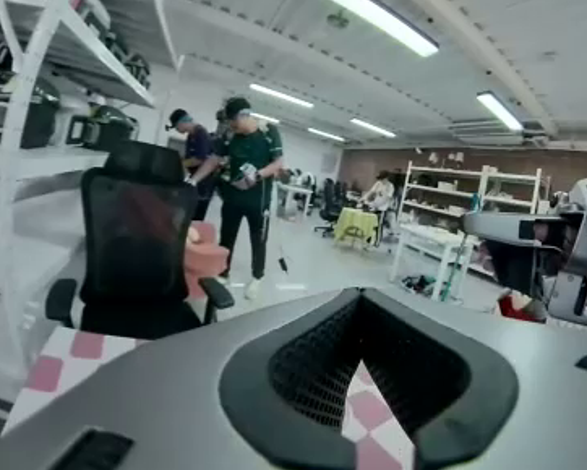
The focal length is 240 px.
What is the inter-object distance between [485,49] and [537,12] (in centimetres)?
62.9

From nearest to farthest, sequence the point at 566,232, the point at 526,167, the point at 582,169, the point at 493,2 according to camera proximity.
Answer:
the point at 566,232, the point at 493,2, the point at 582,169, the point at 526,167

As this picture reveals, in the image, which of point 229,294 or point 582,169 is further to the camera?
point 582,169

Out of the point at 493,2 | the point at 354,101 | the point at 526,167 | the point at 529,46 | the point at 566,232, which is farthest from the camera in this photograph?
the point at 354,101

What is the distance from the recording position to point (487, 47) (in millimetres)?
1375

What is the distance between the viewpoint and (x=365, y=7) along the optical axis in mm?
1268

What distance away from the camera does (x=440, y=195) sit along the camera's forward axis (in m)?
4.53

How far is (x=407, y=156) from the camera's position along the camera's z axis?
498.9 centimetres

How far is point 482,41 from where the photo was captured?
1336 mm

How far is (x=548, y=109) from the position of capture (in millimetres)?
1960

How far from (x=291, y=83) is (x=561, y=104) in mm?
4895

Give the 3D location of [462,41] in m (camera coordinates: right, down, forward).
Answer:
(1.459, -1.691, 1.368)

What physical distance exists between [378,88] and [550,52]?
101.34 inches

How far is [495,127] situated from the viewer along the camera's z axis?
10.024 ft

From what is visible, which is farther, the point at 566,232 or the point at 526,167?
the point at 526,167

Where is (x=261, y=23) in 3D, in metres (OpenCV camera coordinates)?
(-0.579, -2.665, 2.485)

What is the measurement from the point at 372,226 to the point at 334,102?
299.5cm

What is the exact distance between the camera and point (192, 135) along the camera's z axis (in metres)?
2.55

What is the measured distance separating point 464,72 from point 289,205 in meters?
4.80

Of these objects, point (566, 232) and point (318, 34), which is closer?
point (566, 232)

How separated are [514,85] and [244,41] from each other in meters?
3.89

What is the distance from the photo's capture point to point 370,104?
431.2 centimetres

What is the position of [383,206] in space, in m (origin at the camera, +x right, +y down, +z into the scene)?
(1.691, -0.497, 4.435)
